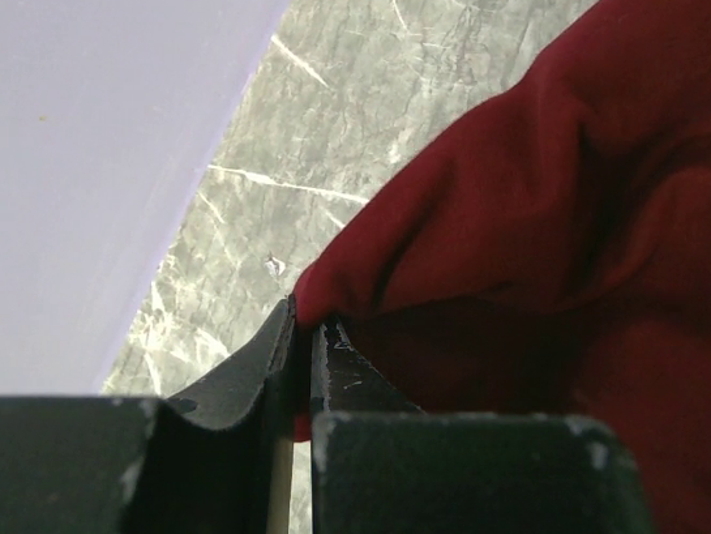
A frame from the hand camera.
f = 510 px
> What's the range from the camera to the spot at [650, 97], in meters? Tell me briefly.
Looking through the camera, the spot at [650, 97] is about 0.122 meters away.
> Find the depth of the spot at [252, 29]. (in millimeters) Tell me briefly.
The spot at [252, 29] sits 317 millimeters from the camera.
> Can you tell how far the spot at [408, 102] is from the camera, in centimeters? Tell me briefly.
The estimated depth of the spot at [408, 102] from the camera is 25.9 centimeters.
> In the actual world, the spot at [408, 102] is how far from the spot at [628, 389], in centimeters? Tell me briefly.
Measured point to point, the spot at [408, 102] and the spot at [628, 389] are 17.1 centimeters apart.
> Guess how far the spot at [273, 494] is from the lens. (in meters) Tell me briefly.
The distance between the lens and the spot at [273, 494] is 0.069 meters.
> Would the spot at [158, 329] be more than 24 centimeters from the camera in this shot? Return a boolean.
true
